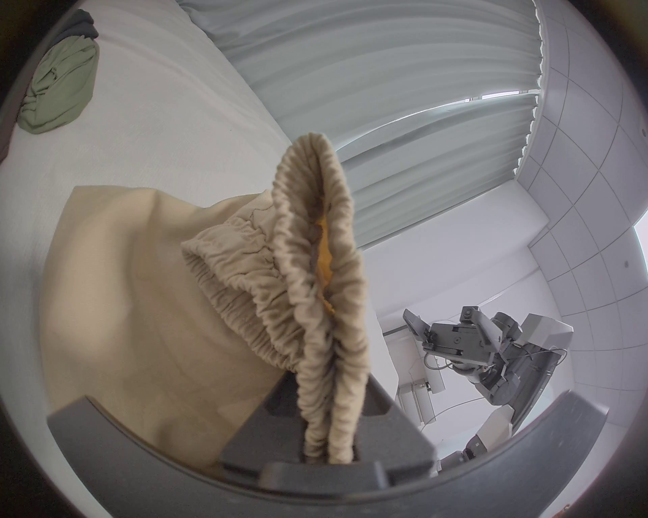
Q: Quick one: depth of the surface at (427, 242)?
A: It's 193.0 cm away.
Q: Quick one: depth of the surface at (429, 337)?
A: It's 23.9 cm away.
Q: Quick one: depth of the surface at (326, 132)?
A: It's 98.4 cm away.
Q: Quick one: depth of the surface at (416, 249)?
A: It's 196.9 cm away.
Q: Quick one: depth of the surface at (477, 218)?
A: It's 171.0 cm away.
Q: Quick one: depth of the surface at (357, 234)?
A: It's 197.6 cm away.
